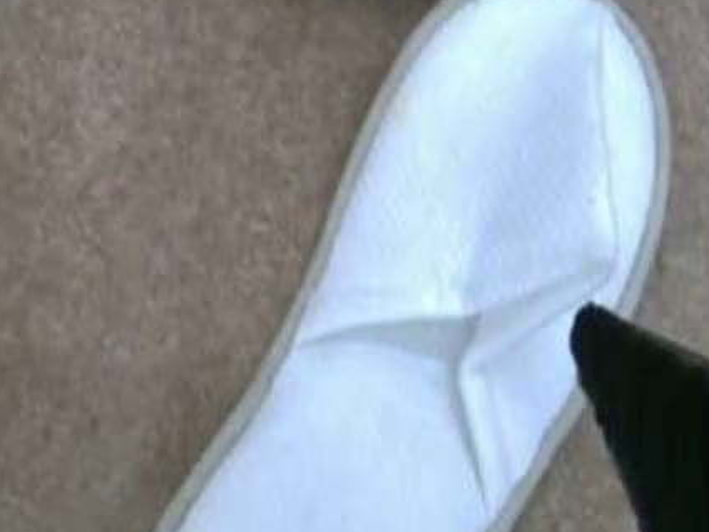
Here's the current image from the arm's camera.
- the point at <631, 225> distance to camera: 0.32 m
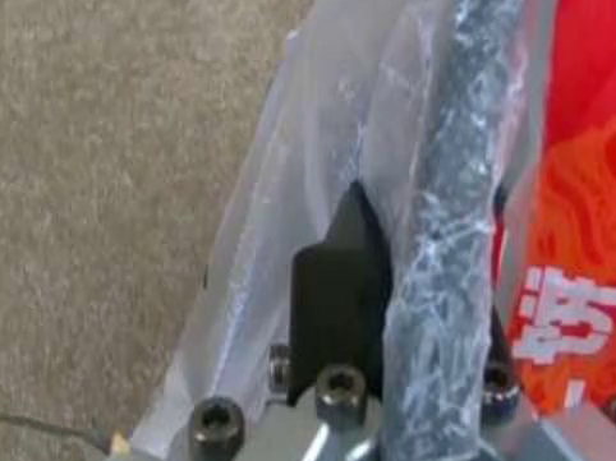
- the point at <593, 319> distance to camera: 0.12 m
